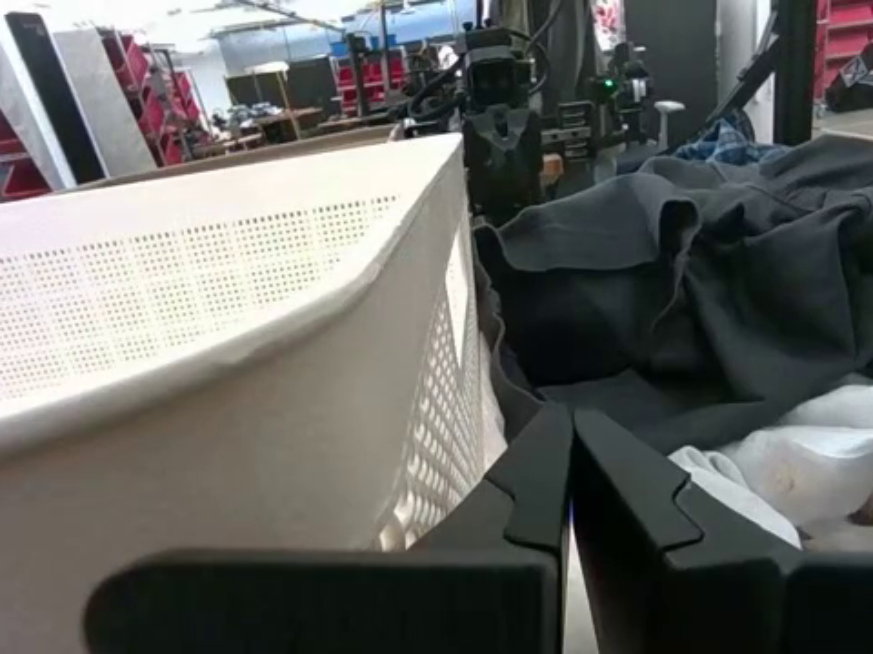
**The basket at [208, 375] closer than 4 cm to the fingertips? (Y/N)**
N

**distance gripper fingertips→the dark grey garment at [695, 289]? Reply in plain English.**
Distance is 25.1 cm.

